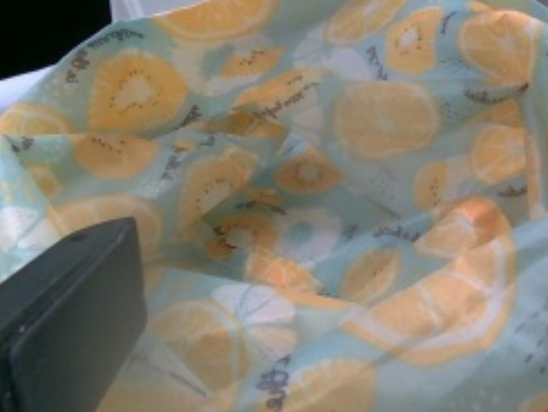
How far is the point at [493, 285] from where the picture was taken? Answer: 4.9 in
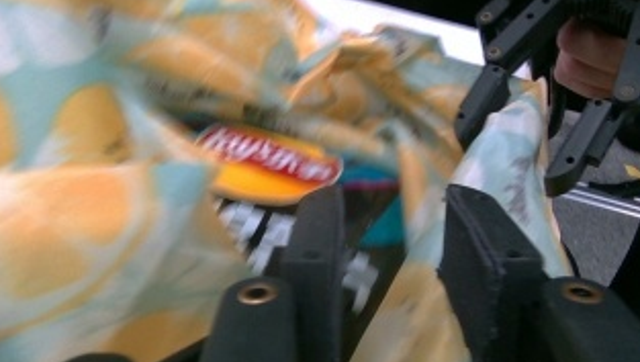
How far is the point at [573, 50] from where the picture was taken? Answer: 8.8 in
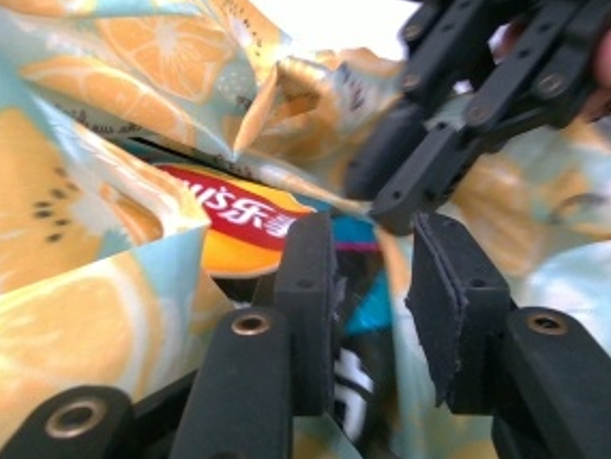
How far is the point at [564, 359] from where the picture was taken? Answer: 2.3 in
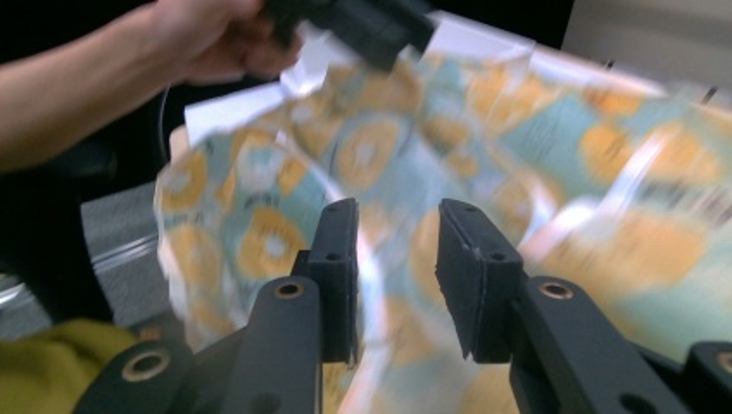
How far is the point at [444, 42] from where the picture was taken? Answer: 19.0 in
